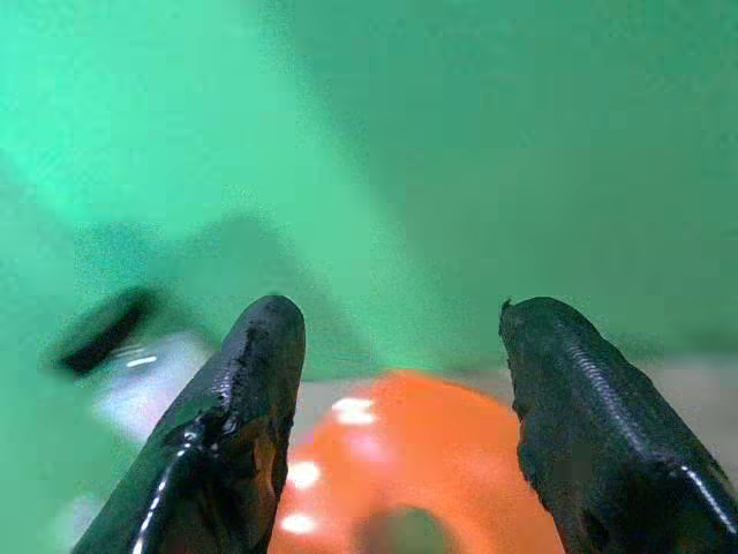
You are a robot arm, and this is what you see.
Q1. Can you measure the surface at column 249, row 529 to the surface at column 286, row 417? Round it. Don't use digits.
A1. two centimetres

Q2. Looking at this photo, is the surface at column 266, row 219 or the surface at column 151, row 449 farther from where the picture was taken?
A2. the surface at column 266, row 219

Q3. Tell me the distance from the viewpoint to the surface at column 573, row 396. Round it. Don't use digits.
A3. seven centimetres

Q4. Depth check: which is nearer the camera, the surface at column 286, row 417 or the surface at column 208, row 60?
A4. the surface at column 286, row 417

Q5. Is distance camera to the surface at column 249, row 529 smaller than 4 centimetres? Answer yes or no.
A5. no

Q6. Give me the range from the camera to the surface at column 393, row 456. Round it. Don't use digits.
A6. twenty-nine centimetres

